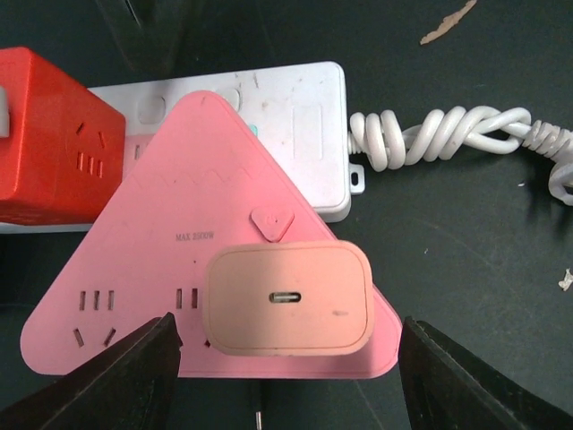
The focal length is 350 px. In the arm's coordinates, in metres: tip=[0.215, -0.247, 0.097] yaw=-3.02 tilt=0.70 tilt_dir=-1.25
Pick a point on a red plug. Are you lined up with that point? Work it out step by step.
Red plug: pixel (63, 147)
Where the gripper would land if lowered vertically: (289, 339)
Gap right in the image ~ -0.095 m
Gap up in the image ~ 0.069 m
Image right, in the arm's axes = (cos(yaw), sin(yaw)) = (cos(-3.02), sin(-3.02)) = (-0.993, -0.121)
Image up, in the arm's axes = (-sin(yaw), cos(yaw)) = (0.121, -0.993)
Move = gap right * image right + gap up * image up = -0.095 * (-0.993, -0.121) + 0.069 * (0.121, -0.993) = (0.103, -0.057) m
Goal = tip + move = (0.215, -0.247) + (0.103, -0.057) = (0.318, -0.304) m
Distance to move = sqrt(0.103**2 + (-0.057)**2) = 0.118 m
Lined up (within 0.02 m)? 0.118 >= 0.02, so no
